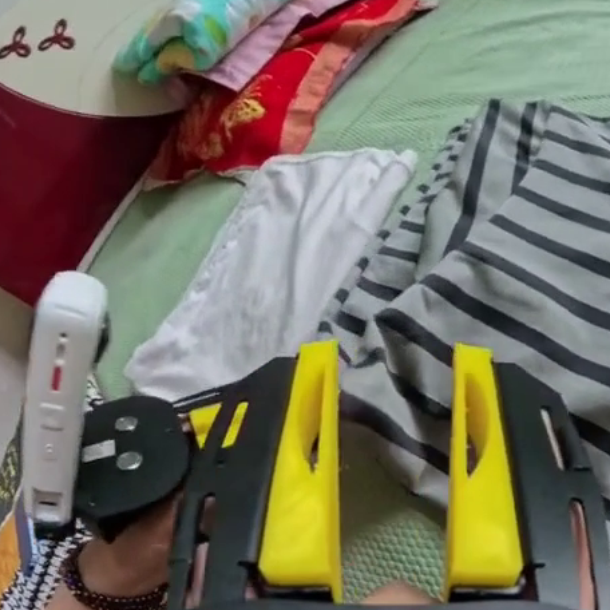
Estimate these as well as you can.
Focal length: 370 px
Estimate how far from the lens the point at x=467, y=262 is.
a: 0.20 m
b: 0.09 m
=> a
Depth estimate for the point at x=169, y=103, please.
a: 0.69 m
b: 0.48 m
=> a
The point at x=569, y=589 further away than the point at x=499, y=79?
a: No
b: Yes
=> a
From where the camera sits, does the point at x=245, y=336 lie nearer than the point at x=225, y=51?
a: No
b: Yes
=> b
Give me the range from the camera to the point at x=440, y=118.
a: 0.37 m
b: 1.14 m
c: 0.65 m
=> a
What is the true 3D distance from the point at x=245, y=336 to the point at x=467, y=262?
a: 0.11 m
b: 0.42 m
c: 0.05 m
d: 0.21 m
=> d
